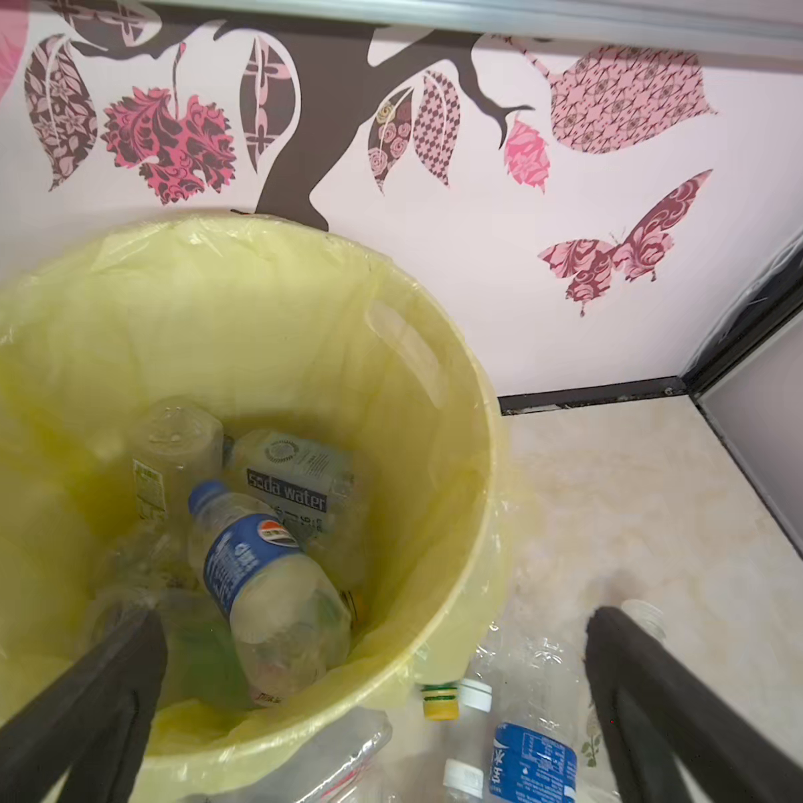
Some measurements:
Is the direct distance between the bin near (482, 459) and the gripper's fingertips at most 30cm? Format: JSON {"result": true}
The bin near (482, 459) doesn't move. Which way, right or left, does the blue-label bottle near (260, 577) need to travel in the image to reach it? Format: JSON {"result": "right"}
